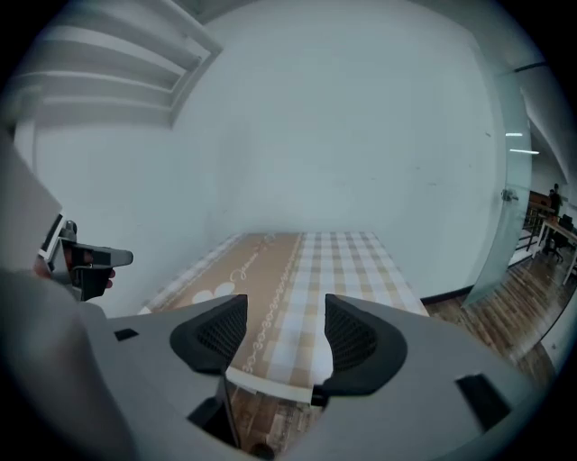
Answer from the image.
Input: Check whether the camera can see a checked tablecloth. Answer yes or no.
Output: Yes.
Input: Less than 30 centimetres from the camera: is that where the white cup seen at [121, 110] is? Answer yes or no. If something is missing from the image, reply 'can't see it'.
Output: can't see it
